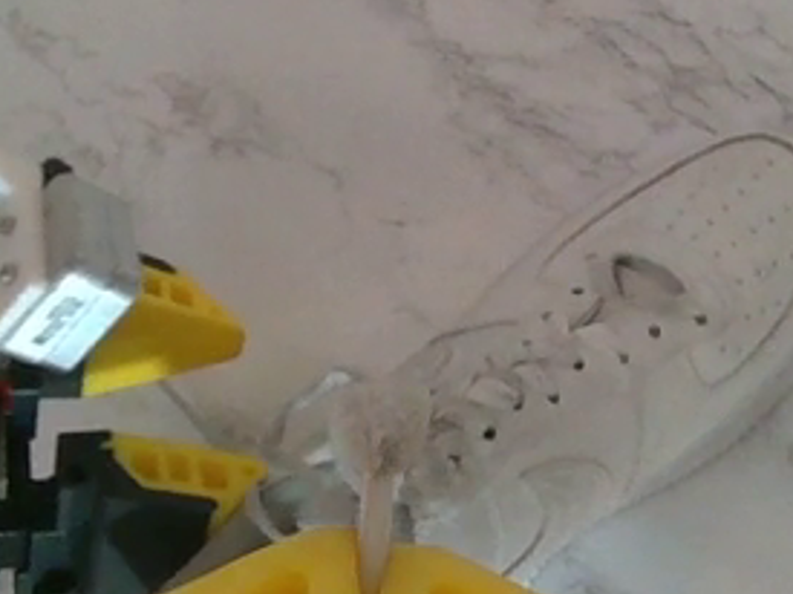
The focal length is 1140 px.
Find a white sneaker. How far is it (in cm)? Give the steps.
Location: (664, 315)
Opposite edges: (499, 282), (642, 496)
Size in pixels = sqrt((642 - 499)**2 + (496 - 282)**2) = 257 px
True size ~ 8.5 cm
Depth = focal length * true size / size in pixels = 1140 * 8.5 / 257 = 37.7 cm
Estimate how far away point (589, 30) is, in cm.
49.7
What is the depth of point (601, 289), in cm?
36.3
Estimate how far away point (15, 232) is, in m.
0.309
